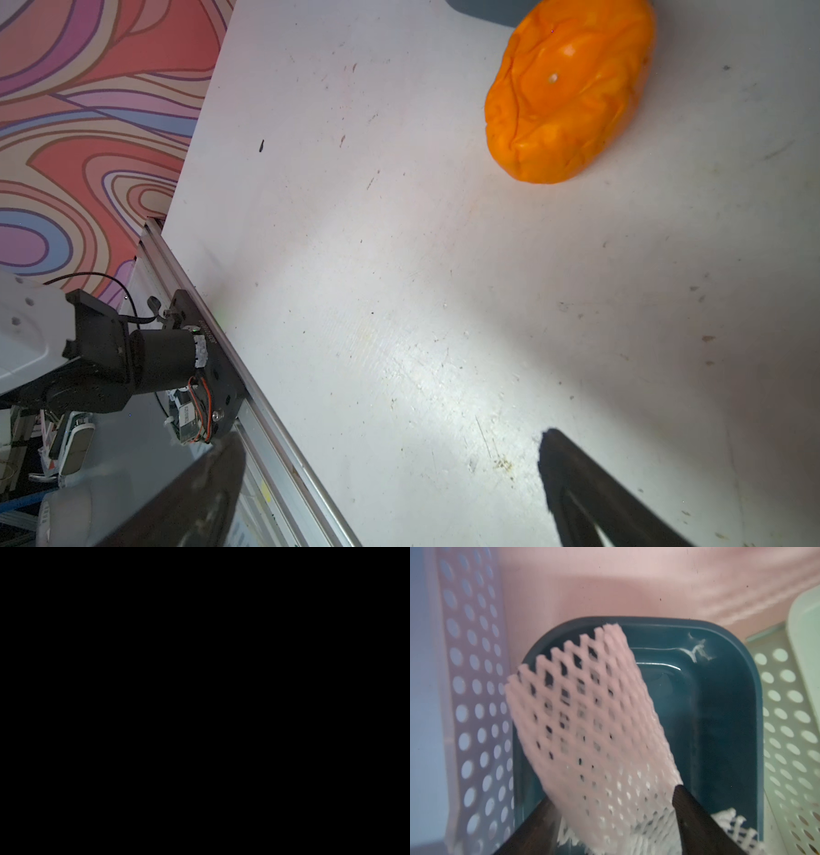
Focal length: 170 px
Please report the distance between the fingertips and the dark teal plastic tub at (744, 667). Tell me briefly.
11.7 centimeters.
